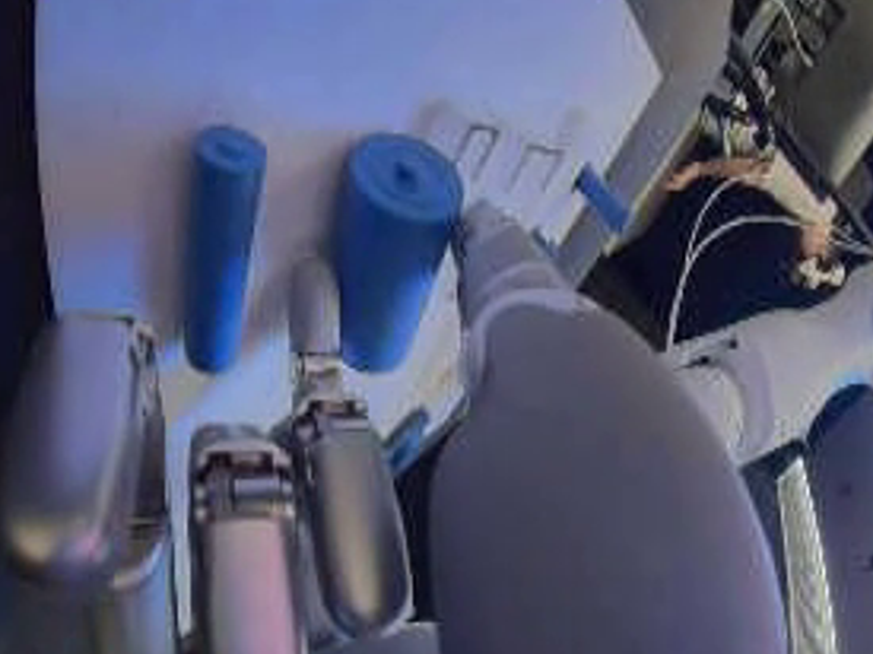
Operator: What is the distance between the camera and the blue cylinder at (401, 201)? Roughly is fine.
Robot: ~11 cm
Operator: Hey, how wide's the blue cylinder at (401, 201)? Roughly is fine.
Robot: ~3 cm
